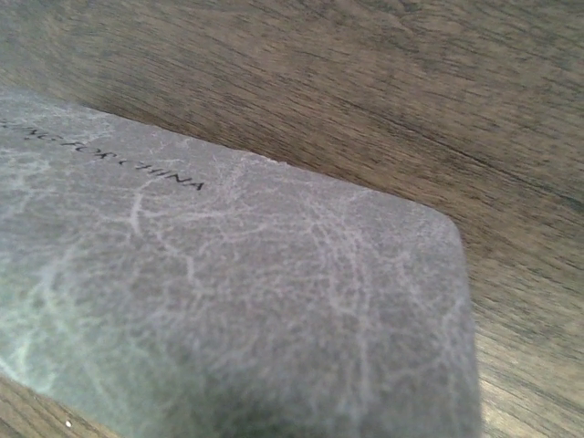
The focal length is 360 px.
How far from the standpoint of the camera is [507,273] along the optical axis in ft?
0.315

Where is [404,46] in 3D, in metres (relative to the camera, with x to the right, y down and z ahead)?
(0.031, -0.046, 0.095)

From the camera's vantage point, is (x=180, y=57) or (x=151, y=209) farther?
(x=180, y=57)

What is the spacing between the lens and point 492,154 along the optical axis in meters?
0.092

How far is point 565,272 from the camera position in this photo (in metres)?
0.091

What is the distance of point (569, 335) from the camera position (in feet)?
0.307

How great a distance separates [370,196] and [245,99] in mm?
56

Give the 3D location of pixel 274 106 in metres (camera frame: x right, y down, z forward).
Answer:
(-0.005, -0.035, 0.111)

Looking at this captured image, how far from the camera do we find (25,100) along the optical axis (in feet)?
0.327

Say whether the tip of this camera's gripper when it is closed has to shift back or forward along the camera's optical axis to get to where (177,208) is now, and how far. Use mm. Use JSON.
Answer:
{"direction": "back", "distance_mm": 39}

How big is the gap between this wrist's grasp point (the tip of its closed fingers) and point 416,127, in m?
0.068

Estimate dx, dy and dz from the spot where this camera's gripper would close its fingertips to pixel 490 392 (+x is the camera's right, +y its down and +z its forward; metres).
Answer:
(0.057, 0.017, 0.008)

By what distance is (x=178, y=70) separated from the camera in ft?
0.396

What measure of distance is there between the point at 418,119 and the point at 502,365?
0.242ft

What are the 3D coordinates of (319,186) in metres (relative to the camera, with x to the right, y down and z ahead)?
(0.007, -0.007, 0.081)

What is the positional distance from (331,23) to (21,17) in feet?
0.420

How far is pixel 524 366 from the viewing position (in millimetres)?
99

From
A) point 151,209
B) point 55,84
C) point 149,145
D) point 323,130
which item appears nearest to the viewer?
point 151,209

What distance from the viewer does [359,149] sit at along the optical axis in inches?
4.10

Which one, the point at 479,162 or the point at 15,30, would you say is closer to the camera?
the point at 479,162

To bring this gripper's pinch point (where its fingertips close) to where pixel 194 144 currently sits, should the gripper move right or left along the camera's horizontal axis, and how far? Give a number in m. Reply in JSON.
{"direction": "left", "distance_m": 0.027}

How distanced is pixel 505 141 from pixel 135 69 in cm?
12.1

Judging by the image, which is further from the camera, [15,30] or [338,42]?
[15,30]

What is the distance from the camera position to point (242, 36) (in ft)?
0.363

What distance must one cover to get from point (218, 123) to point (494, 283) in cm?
9.7

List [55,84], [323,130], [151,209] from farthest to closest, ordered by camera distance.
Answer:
[55,84], [323,130], [151,209]

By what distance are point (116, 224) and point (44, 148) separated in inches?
1.37
